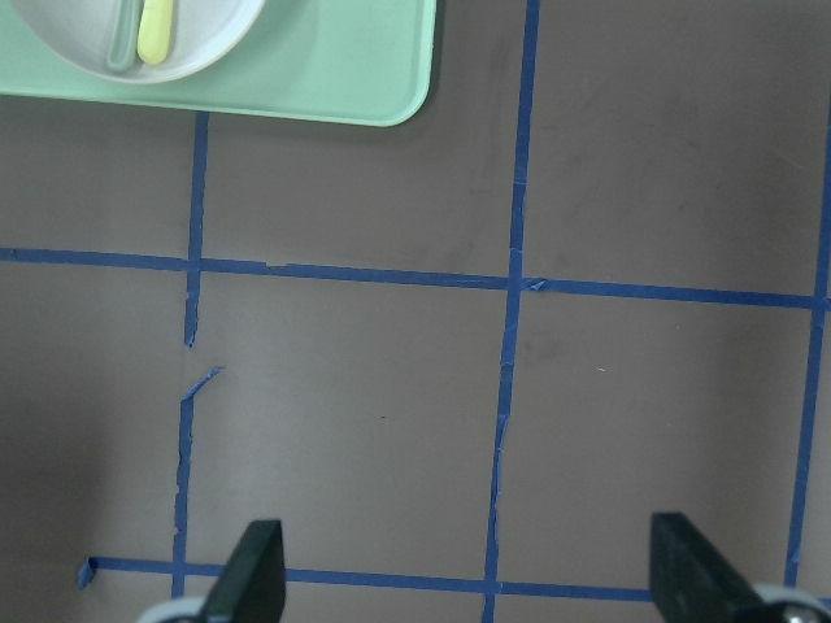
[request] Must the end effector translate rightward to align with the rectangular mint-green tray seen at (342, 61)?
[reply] No
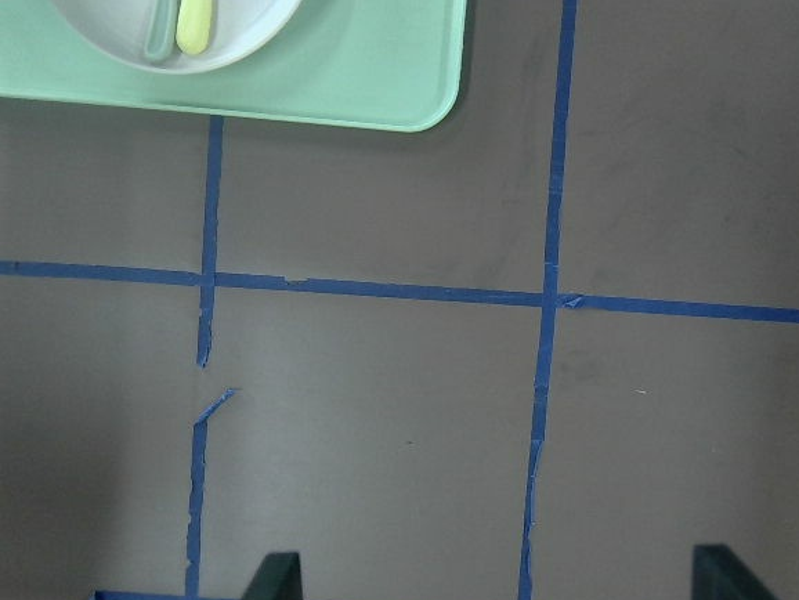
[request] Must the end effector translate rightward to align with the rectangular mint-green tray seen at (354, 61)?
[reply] No
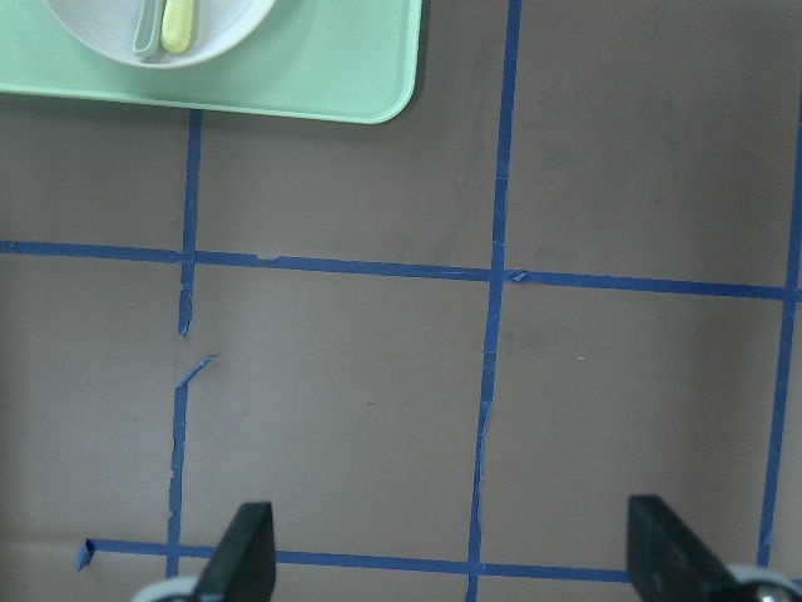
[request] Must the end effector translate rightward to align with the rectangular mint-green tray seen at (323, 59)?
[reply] No
